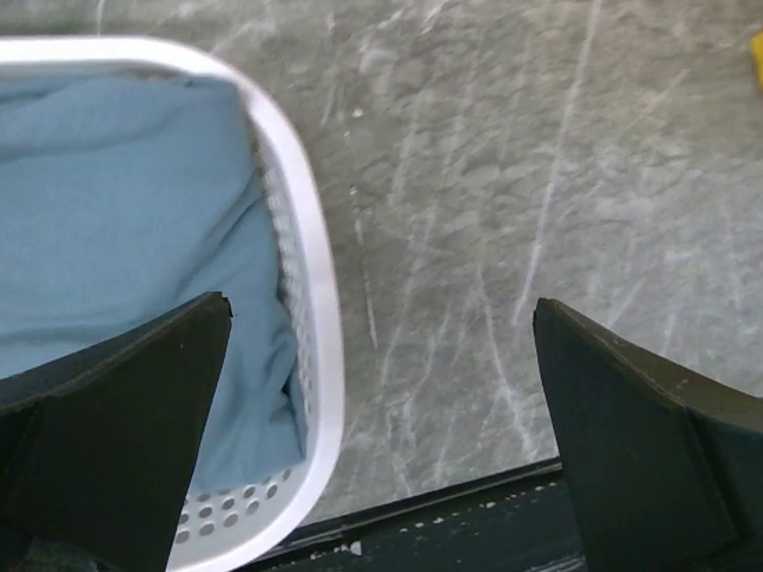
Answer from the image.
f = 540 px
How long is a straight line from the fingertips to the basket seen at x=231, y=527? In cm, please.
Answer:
Distance from the claw tips to the basket seen at x=231, y=527 is estimated at 17.9 centimetres.
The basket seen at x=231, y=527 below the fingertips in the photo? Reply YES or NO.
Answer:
YES.
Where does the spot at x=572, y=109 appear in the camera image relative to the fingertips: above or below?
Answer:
The spot at x=572, y=109 appears above the fingertips in the camera image.
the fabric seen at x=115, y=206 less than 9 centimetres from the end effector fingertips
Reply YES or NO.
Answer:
NO
